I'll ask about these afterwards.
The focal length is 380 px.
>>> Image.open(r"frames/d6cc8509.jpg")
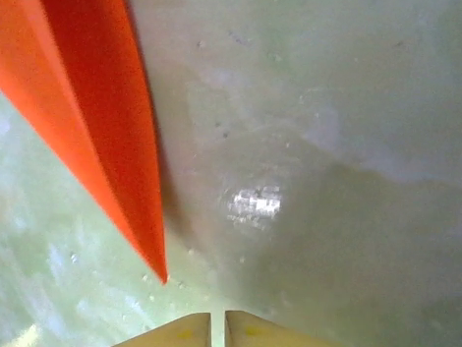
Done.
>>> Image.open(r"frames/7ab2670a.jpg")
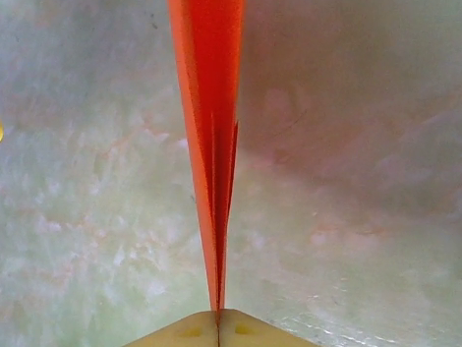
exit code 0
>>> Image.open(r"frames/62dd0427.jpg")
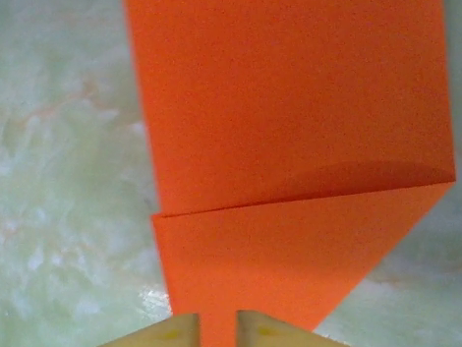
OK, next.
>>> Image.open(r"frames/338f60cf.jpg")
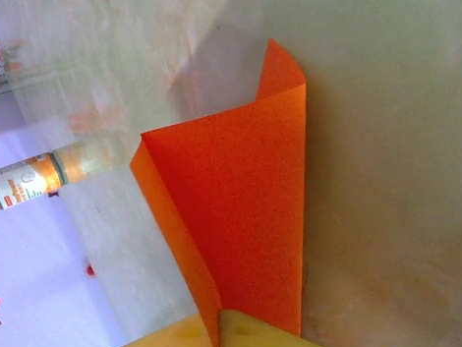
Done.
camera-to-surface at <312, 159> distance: 3.9 inches
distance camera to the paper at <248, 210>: 4.0 inches
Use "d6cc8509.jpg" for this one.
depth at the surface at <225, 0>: 3.0 inches
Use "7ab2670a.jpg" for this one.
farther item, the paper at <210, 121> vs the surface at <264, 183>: The surface at <264, 183>
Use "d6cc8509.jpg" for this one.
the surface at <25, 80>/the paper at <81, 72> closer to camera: The paper at <81, 72>
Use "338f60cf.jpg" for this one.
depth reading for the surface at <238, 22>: 4.1 inches
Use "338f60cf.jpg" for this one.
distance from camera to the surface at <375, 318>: 4.0 inches
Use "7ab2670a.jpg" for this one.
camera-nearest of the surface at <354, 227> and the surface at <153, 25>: The surface at <354, 227>
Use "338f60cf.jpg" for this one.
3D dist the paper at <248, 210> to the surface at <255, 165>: 0.5 inches
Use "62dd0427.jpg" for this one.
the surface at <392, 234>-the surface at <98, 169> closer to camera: The surface at <392, 234>
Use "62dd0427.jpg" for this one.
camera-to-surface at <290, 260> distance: 5.4 inches
